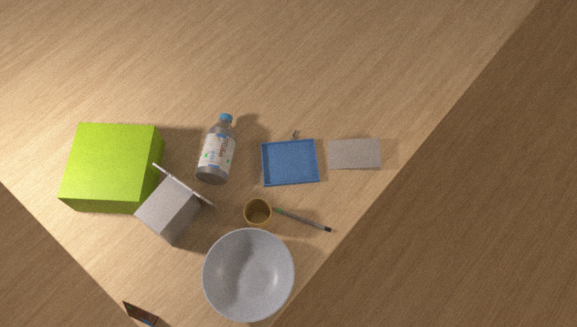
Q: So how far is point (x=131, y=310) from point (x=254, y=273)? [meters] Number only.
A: 0.25
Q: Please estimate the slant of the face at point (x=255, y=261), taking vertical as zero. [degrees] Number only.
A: 88
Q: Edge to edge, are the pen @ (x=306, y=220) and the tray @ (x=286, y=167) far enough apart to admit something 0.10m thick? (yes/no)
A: no
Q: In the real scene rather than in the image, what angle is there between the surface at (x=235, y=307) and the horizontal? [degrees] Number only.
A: 44
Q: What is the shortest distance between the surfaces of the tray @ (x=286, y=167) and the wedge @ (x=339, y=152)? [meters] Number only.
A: 0.02
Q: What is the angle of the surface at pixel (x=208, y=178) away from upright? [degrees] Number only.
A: 0
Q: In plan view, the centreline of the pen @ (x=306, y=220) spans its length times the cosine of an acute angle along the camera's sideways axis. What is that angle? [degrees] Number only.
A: 22
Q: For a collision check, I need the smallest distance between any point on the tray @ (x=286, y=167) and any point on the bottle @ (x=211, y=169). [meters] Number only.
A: 0.06
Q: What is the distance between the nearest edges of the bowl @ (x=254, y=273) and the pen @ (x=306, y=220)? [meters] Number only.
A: 0.07
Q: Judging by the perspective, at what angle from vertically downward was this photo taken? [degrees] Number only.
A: 25
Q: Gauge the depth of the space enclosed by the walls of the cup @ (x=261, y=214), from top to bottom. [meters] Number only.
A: 0.06
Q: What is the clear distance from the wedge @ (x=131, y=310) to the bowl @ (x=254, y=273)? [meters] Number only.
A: 0.10
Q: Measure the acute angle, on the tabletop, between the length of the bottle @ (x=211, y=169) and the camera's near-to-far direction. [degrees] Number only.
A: 10
